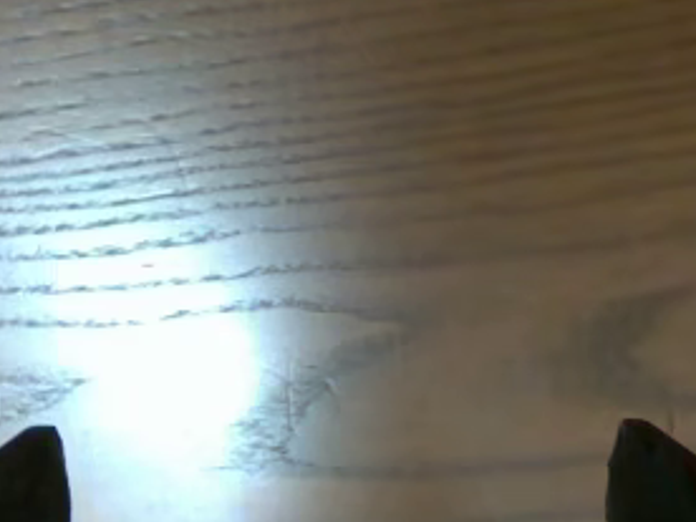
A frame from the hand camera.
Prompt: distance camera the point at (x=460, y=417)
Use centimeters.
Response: 23.4 cm or so.

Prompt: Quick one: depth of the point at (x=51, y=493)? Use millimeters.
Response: I'd estimate 92 mm.

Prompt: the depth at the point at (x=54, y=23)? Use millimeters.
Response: Estimated at 171 mm.

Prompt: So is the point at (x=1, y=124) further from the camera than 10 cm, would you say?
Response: Yep.

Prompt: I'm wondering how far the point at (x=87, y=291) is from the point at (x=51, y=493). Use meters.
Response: 0.114 m or so.

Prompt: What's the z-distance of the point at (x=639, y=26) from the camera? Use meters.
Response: That's 0.190 m.

